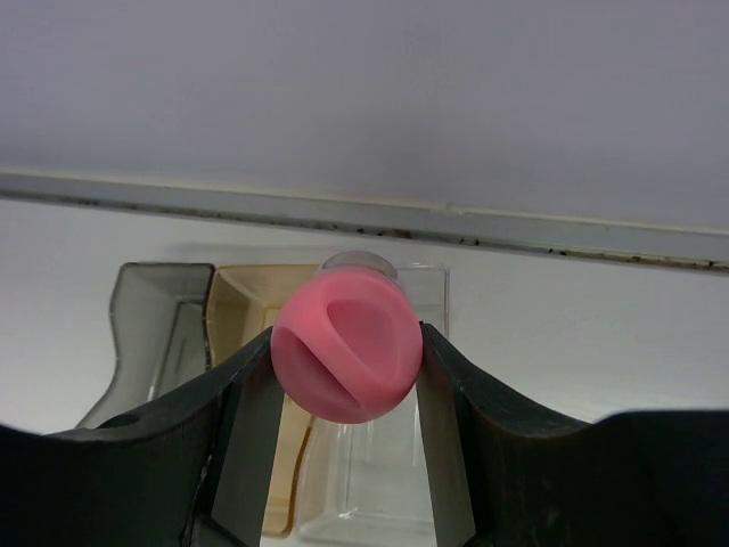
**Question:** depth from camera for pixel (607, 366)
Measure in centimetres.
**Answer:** 29.7 centimetres

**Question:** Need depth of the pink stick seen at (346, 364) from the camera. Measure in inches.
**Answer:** 4.8 inches

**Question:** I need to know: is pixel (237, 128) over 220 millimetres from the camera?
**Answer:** yes

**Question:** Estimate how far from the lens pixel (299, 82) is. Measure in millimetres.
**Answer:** 282 millimetres

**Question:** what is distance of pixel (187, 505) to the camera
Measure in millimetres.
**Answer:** 67 millimetres

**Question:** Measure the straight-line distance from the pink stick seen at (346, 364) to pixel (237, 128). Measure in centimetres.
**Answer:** 27.7 centimetres

